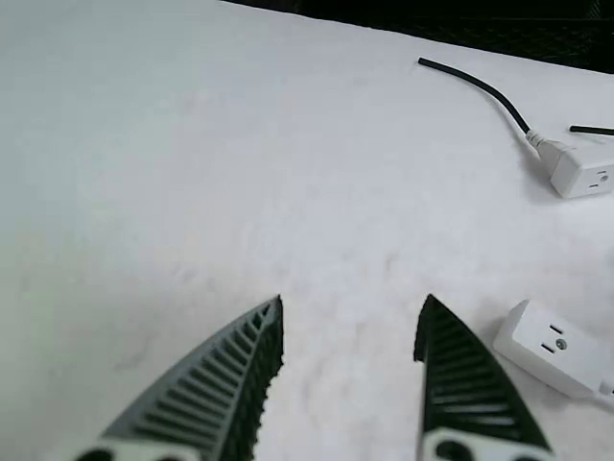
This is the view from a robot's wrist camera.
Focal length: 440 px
### Find which of the surface at (422, 197) and the surface at (263, 43) lies farther from the camera.
The surface at (263, 43)

### Depth-wise, how much farther is the bare table at pixel (145, 143) than the surface at (103, 280)? I need it in cm.
About 5 centimetres

### Tell me the distance from the camera to the surface at (130, 356). I need it in cm.
About 21 centimetres

### what depth is the surface at (132, 102) at
I need it in cm.
About 30 centimetres

### How much distance separates the camera from the surface at (372, 380)? I need it in cm.
About 21 centimetres

